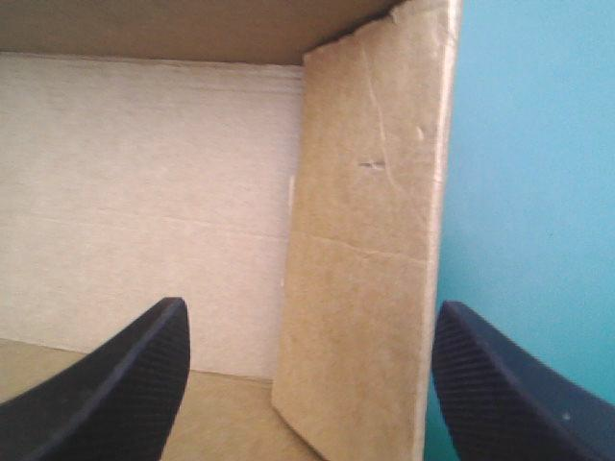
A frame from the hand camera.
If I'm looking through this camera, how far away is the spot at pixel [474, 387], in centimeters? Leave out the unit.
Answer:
9.7
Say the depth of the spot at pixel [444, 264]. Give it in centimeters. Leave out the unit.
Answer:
24.8
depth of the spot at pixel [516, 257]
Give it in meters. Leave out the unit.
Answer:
0.244
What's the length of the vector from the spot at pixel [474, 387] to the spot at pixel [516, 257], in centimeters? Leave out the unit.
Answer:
16.4
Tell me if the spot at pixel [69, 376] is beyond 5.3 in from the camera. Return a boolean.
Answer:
false
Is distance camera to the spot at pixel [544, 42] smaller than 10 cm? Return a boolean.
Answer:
false
